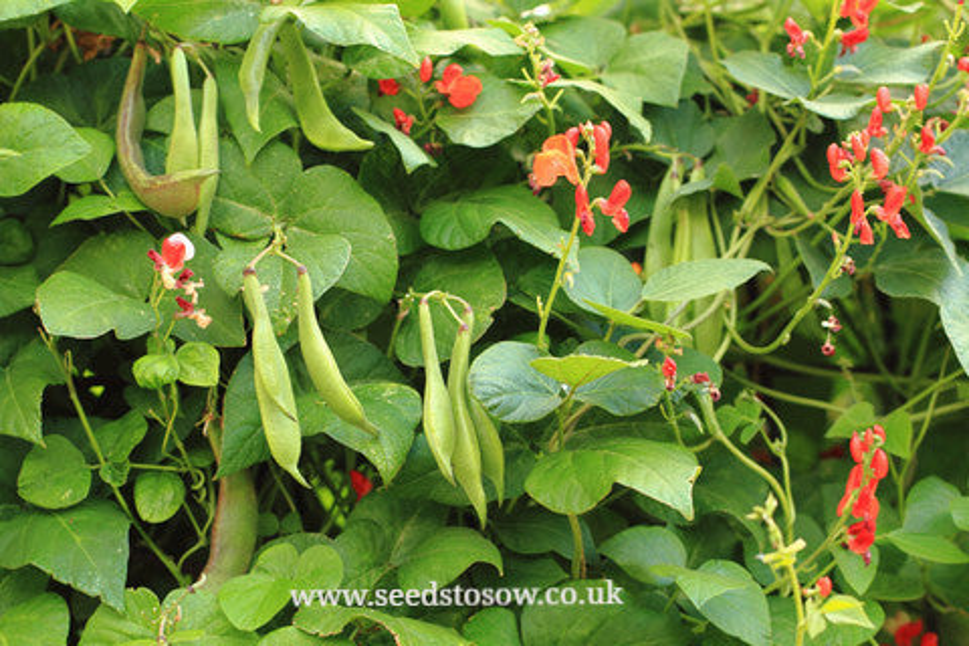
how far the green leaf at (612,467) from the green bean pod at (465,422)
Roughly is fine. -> 5 inches
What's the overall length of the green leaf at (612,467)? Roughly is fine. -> 5 inches
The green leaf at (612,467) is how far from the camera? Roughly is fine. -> 42 inches
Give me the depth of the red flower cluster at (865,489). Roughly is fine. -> 43 inches
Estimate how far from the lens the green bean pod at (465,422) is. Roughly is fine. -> 43 inches
